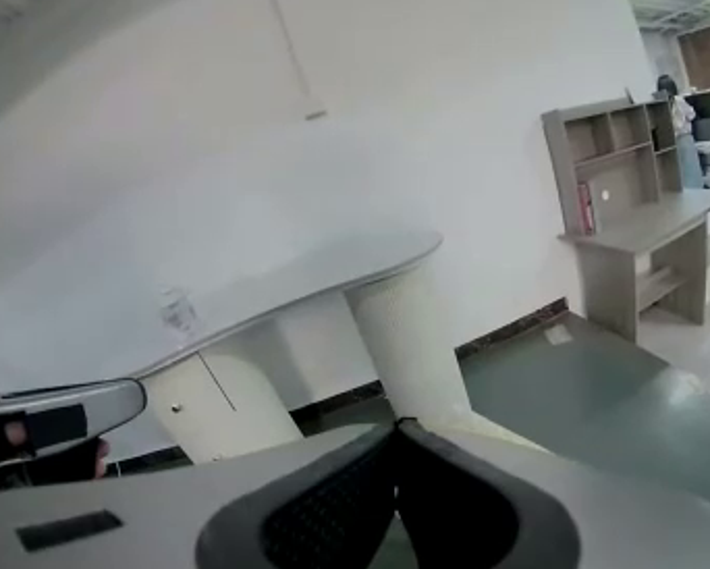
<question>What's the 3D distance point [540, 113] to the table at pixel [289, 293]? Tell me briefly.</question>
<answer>Around 1291 mm.</answer>
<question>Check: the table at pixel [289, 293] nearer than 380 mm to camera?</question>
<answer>no</answer>
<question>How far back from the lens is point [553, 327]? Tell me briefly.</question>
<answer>About 1331 mm from the camera.</answer>
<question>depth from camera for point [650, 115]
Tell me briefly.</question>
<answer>Estimated at 1064 mm.</answer>
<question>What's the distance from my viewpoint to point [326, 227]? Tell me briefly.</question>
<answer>Roughly 1220 mm from the viewpoint.</answer>
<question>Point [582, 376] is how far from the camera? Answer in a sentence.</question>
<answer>I'd estimate 988 mm.</answer>
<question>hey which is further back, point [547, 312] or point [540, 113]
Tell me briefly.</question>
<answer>Probably point [547, 312].</answer>
